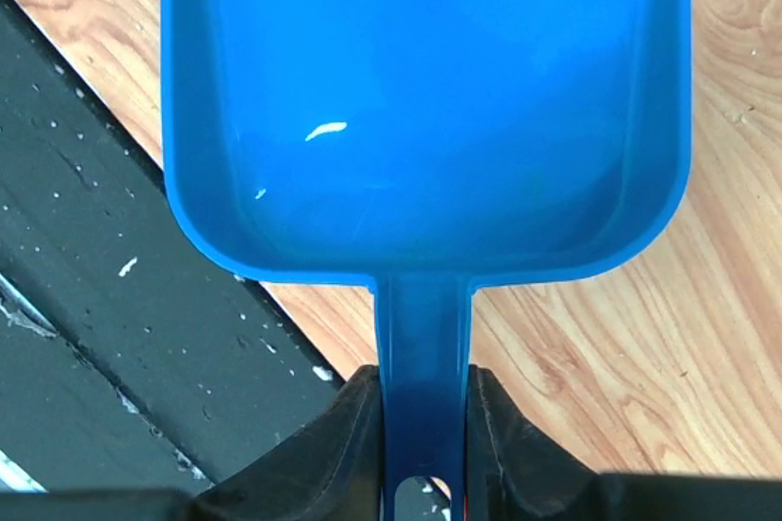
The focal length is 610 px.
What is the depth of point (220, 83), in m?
0.151
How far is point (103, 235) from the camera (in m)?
0.190
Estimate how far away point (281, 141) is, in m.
0.151
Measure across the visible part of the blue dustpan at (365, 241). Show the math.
Real size ≈ 9.8 cm
Opposite edges: (193, 241), (649, 241)
Apparent size = 649 − 193 = 456 px
